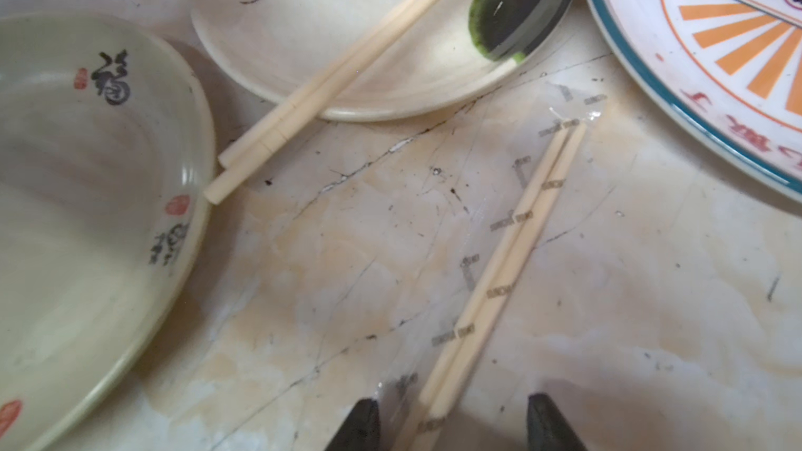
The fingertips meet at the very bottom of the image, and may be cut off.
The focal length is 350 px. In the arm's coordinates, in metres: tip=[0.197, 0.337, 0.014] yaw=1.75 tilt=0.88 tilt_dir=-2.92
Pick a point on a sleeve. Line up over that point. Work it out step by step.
Sleeve: at (468, 269)
Spot straight below the gripper: (453, 426)
Gap right in the picture: about 0.005 m
Gap up in the picture: about 0.043 m
Picture right, in the arm's axes = (cos(yaw), sin(yaw)) = (cos(1.75), sin(1.75)) = (-0.178, 0.984)
Picture up, in the arm's axes = (-sin(yaw), cos(yaw)) = (-0.984, -0.178)
Move = gap right * picture right + gap up * picture up = 0.005 * (-0.178, 0.984) + 0.043 * (-0.984, -0.178) = (-0.043, -0.003) m
New position = tip + move = (0.197, 0.337) + (-0.043, -0.003) = (0.154, 0.334) m
Length of the move = sqrt((-0.043)^2 + (-0.003)^2) = 0.043 m
Lined up before moving (within 0.02 m)? 0.043 >= 0.02, so no
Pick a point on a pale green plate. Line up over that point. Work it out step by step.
Pale green plate: at (67, 254)
Spot straight below the gripper: (453, 426)
Gap right in the picture: about -0.129 m
Gap up in the picture: about 0.046 m
Picture right, in the arm's axes = (cos(yaw), sin(yaw)) = (cos(1.75), sin(1.75)) = (-0.178, 0.984)
Picture up, in the arm's axes = (-sin(yaw), cos(yaw)) = (-0.984, -0.178)
Move = gap right * picture right + gap up * picture up = -0.129 * (-0.178, 0.984) + 0.046 * (-0.984, -0.178) = (-0.022, -0.135) m
New position = tip + move = (0.197, 0.337) + (-0.022, -0.135) = (0.175, 0.202) m
Length of the move = sqrt((-0.022)^2 + (-0.135)^2) = 0.137 m
Lined up before moving (within 0.02 m)? 0.137 >= 0.02, so no
